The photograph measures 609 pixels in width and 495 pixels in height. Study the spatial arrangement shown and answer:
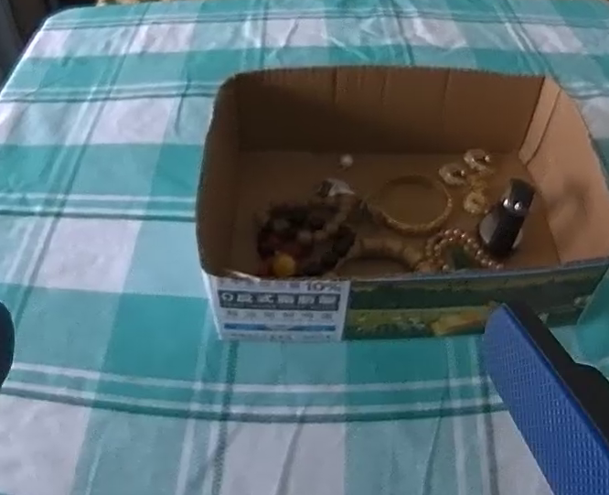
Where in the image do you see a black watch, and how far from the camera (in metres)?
[507,219], 0.398 metres

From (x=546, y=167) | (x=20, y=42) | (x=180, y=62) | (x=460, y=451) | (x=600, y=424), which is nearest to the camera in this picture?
(x=600, y=424)

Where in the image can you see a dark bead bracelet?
(297, 242)

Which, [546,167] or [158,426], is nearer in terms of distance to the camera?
[158,426]

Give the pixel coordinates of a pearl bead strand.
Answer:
(448, 242)

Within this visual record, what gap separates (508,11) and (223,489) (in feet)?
2.295

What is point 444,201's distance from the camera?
48.2 centimetres

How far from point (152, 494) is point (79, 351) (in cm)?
12.3

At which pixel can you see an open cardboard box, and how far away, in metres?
(571, 141), 0.429 metres

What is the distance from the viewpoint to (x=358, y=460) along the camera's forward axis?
34.6cm

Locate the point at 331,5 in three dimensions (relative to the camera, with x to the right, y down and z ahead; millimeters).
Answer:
(41, -326, 717)

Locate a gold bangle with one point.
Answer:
(416, 198)

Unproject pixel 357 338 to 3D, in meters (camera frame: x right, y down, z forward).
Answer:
(0.038, 0.065, 0.398)

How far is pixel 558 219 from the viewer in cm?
45.0

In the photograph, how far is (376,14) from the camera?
70.3 cm

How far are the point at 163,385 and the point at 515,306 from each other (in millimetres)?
312

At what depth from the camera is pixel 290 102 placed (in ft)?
1.562

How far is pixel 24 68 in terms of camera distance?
0.624 metres

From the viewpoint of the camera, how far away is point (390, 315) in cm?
37.3

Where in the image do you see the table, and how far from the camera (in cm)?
[103,452], 34.2 cm

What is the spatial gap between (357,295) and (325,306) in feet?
0.078

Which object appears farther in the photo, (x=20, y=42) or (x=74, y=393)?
(x=20, y=42)

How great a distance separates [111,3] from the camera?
4.159 feet
